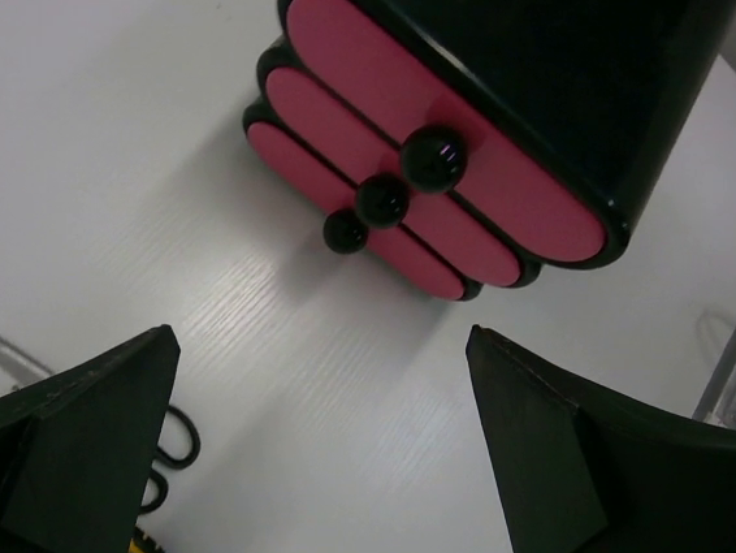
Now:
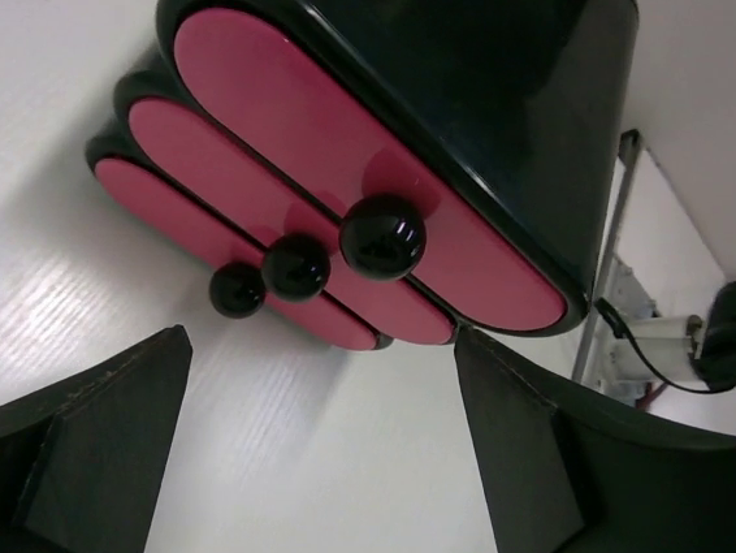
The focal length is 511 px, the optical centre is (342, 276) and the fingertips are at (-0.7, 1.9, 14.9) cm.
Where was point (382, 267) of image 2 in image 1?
[429, 180]
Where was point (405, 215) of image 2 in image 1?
[449, 140]
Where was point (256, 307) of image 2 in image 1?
[359, 246]
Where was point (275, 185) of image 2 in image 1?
[365, 132]
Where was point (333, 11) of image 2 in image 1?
out of view
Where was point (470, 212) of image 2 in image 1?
[509, 142]
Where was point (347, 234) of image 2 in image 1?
[404, 158]
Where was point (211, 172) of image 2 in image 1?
[321, 125]
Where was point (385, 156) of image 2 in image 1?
[435, 95]
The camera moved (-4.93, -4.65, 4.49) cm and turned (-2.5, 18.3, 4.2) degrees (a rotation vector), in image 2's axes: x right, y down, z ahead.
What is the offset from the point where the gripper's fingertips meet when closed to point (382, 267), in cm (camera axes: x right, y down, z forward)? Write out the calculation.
In image 1: (429, 180)
Lens distortion: small
Without the rotation = (429, 180) rotated by (2.5, -18.3, -4.2) degrees = (256, 156)
Disparity in x = 256 − 382 = -126 px
Pixels from centre = 256 − 342 = -86 px
Depth = (focal length × move right − pixels from centre × move ahead) ÷ disparity = (511 × (-4.93) − (-86) × 4.49) ÷ (-126) = (-2519.23 − (-386.14)) ÷ (-126) = -2133.09 ÷ (-126) = 16.9 cm
Right of the camera = (x − centre x) × depth ÷ focal length = (382 − 342) × 16.9 ÷ 511 = 1.3 cm
Down from the camera = (y − centre y) × depth ÷ focal length = (267 − 276) × 16.9 ÷ 511 = -0.3 cm
Offset = (right, down, depth) − fingertips = (1.3, -0.3, 16.9) − (-0.7, 1.9, 14.9) = (2.0, -2.2, 2.0) cm
Would the fingertips close on that exact spot? no
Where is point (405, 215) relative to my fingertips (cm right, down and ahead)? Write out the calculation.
In image 1: (449, 140)
Lens distortion: small
Without the rotation = (449, 140) rotated by (2.5, -18.3, -4.2) degrees = (273, 116)
Disparity in x = 273 − 405 = -132 px
Pixels from centre = 273 − 342 = -69 px
Depth = (focal length × move right − pixels from centre × move ahead) ÷ disparity = (511 × (-4.93) − (-69) × 4.49) ÷ (-132) = (-2519.23 − (-309.81)) ÷ (-132) = -2209.42 ÷ (-132) = 16.7 cm
Right of the camera = (x − centre x) × depth ÷ focal length = (405 − 342) × 16.7 ÷ 511 = 2.1 cm
Down from the camera = (y − centre y) × depth ÷ focal length = (215 − 276) × 16.7 ÷ 511 = -2.0 cm
Offset = (right, down, depth) − fingertips = (2.1, -2.0, 16.7) − (-0.7, 1.9, 14.9) = (2.8, -3.9, 1.8) cm
Would the fingertips close on that exact spot? no
